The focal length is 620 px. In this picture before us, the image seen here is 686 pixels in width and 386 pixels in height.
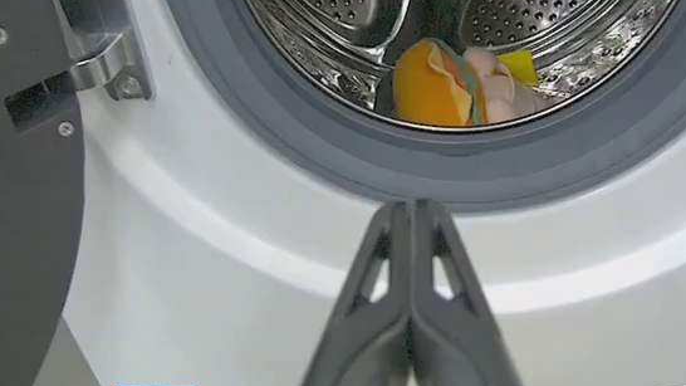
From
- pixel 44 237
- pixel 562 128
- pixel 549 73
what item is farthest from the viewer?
pixel 549 73

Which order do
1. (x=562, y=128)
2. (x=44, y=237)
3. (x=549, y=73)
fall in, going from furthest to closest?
(x=549, y=73), (x=562, y=128), (x=44, y=237)

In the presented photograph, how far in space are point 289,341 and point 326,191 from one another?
0.448 ft

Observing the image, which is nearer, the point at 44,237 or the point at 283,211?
the point at 44,237

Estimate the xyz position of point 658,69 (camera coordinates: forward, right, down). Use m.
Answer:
(0.365, 0.198, -0.078)

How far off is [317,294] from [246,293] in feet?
0.167

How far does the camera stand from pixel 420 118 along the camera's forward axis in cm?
53.5

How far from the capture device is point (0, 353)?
348mm

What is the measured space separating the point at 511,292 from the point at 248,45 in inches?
9.89

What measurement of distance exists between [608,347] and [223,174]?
31.4 centimetres

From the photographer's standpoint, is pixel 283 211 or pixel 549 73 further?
pixel 549 73

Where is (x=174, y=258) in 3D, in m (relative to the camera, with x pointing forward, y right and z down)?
(0.447, -0.117, 0.046)

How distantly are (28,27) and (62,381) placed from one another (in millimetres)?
543

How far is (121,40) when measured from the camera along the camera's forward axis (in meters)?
0.362

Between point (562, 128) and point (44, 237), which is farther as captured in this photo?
point (562, 128)

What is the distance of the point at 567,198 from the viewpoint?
1.315ft

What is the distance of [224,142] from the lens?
407 mm

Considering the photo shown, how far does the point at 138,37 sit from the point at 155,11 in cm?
1.8

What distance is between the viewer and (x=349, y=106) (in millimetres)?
468

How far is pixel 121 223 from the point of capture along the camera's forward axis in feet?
1.414

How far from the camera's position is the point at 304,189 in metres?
0.422

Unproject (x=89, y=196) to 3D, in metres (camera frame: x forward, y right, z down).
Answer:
(0.420, -0.163, 0.003)

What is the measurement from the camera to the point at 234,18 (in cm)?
37.4
